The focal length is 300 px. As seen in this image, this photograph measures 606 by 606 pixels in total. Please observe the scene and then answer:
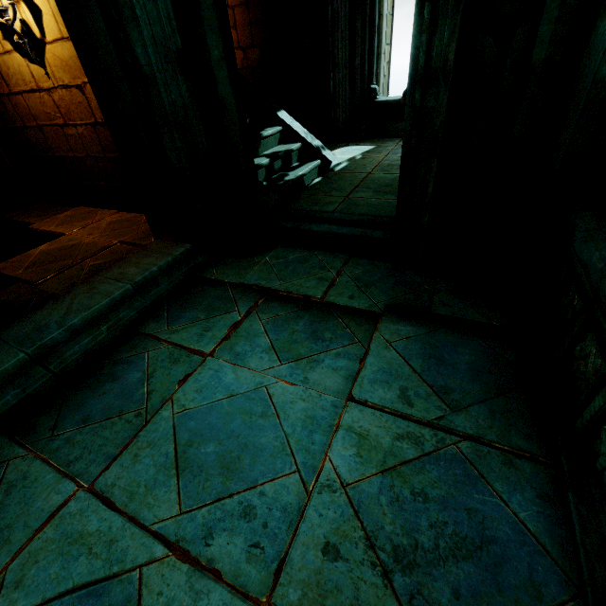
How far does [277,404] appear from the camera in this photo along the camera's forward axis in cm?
172

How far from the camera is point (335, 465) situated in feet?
4.54

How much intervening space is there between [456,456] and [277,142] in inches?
188

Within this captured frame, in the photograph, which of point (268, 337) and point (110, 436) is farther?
point (268, 337)

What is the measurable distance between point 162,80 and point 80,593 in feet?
10.4

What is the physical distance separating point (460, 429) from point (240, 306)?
5.71 ft

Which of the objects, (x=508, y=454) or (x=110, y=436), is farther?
(x=110, y=436)

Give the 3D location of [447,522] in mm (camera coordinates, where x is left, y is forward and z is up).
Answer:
(-561, 1178, -852)

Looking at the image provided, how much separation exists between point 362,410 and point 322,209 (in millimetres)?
2705

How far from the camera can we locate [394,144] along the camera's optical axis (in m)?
6.23

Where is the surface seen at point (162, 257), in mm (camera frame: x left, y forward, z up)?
(1340, 2887, 438)

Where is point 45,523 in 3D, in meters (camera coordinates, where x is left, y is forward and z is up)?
(1.11, 1.31, -0.95)

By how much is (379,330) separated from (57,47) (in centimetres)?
451

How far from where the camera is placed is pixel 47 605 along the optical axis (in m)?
1.09

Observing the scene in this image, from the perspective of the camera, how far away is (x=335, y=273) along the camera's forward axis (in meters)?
2.71

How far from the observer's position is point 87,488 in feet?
4.75

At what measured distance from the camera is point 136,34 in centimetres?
225

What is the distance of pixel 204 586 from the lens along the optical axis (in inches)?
43.2

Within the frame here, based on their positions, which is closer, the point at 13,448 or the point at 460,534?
the point at 460,534

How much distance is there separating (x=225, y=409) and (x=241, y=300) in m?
1.04

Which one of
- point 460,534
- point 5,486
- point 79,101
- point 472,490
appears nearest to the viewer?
point 460,534

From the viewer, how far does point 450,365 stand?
1.77 metres

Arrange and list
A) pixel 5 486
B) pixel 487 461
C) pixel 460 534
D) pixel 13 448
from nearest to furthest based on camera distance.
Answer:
pixel 460 534, pixel 487 461, pixel 5 486, pixel 13 448
